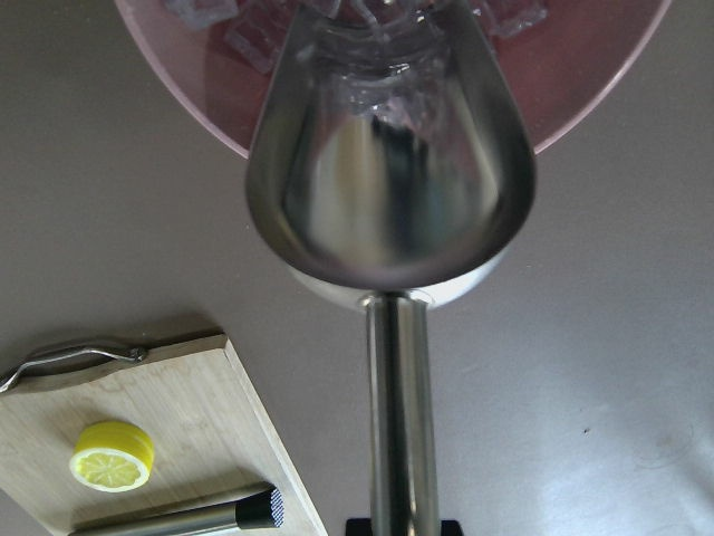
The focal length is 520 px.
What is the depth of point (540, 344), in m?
0.410
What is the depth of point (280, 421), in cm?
43.8
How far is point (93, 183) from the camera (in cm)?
30.7
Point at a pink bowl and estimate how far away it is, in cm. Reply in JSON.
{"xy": [563, 64], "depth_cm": 23.1}
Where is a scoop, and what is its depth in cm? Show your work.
Position in the image: (391, 184)
Edges: (255, 221), (476, 284)
Apparent size = √((476 − 255)² + (284 − 221)²) = 230 px
Actual size ≈ 6.3 cm
Distance = focal length × actual size ÷ apparent size = 520 × 6.3 ÷ 230 = 14.2 cm
